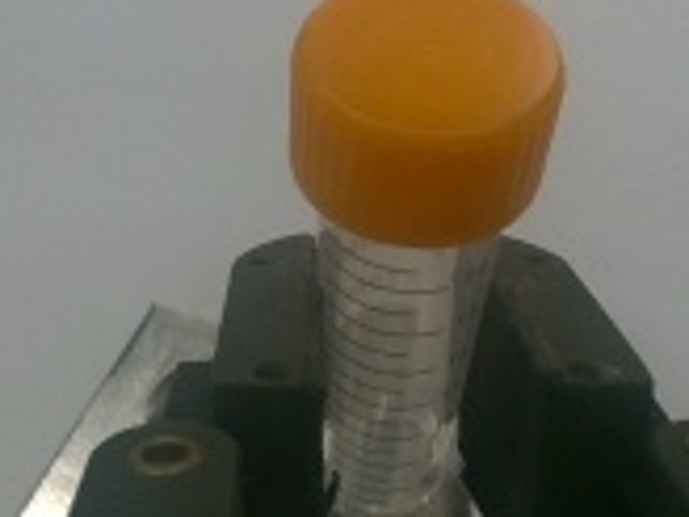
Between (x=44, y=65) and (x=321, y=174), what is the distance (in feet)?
0.88

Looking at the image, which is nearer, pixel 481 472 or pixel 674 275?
pixel 481 472

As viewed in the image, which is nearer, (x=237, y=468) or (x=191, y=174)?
(x=237, y=468)

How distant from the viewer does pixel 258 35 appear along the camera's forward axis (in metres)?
0.31

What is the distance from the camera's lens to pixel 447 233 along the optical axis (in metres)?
0.06

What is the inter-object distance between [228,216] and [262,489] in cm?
18.2

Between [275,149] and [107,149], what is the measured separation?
0.166 feet

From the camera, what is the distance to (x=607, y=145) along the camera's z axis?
0.880 ft

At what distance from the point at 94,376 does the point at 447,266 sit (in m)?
0.16

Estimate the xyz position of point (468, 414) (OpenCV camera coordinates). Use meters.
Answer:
(0.013, 0.016, 0.092)

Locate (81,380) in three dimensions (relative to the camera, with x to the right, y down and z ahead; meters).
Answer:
(-0.063, 0.029, 0.216)

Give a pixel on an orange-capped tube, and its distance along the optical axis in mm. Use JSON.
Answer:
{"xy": [418, 241], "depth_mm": 63}

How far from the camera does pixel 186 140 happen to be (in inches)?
10.86

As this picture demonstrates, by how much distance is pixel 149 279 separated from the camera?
23.8cm

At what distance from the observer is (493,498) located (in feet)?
0.28

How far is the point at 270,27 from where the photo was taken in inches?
12.44

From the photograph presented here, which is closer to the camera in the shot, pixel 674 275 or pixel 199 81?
pixel 674 275

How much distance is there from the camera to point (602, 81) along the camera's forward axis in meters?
0.29
